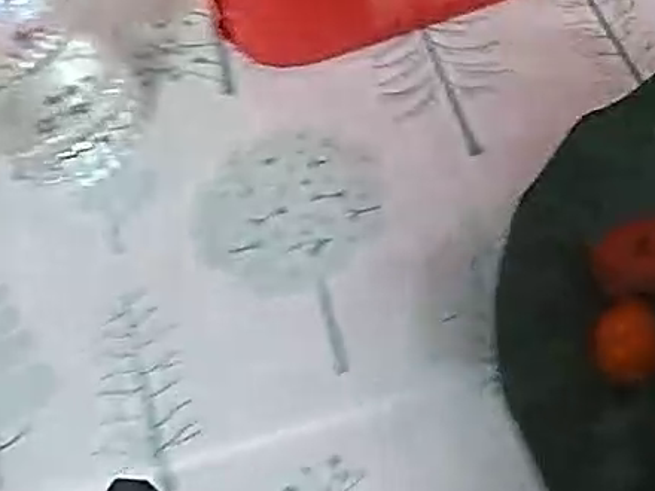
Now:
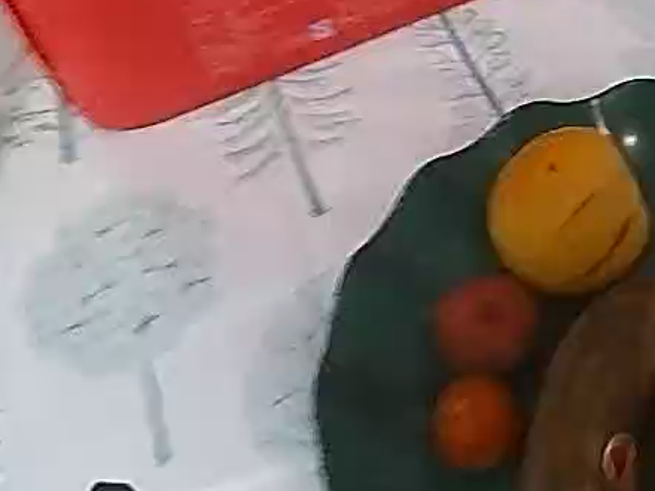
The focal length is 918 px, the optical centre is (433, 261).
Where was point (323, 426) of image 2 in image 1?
[500, 341]
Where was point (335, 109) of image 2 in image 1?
[484, 59]
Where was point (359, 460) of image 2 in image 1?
[531, 372]
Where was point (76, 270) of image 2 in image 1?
[245, 196]
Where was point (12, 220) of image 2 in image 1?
[175, 148]
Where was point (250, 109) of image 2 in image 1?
[405, 54]
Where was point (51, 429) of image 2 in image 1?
[228, 342]
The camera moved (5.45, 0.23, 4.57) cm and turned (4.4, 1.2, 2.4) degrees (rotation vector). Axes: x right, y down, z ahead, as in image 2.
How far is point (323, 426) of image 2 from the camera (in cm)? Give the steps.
Same point in image 1: (500, 341)
Lens distortion: small
With the camera's turn undone = (500, 341) rotated by (-4.4, -1.2, -2.4) degrees = (486, 410)
Disparity in x = 486 - 323 = 163 px
Pixels from centre = 486 - 433 = 53 px
Depth = (focal length * move right - pixels from centre * move ahead) / disparity = (918 * 5.45 - 53 * 4.57) / 163 = (5003.1 - 242.21) / 163 = 4760.89 / 163 = 29.2 cm
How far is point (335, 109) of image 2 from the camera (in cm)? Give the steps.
Same point in image 1: (484, 59)
Lens distortion: small
With the camera's turn undone = (484, 59) rotated by (-4.4, -1.2, -2.4) degrees = (457, 130)
Disparity in x = 457 - 335 = 122 px
Pixels from centre = 457 - 433 = 24 px
Depth = (focal length * move right - pixels from centre * move ahead) / disparity = (918 * 5.45 - 24 * 4.57) / 122 = (5003.1 - 109.68) / 122 = 4893.42 / 122 = 40.1 cm
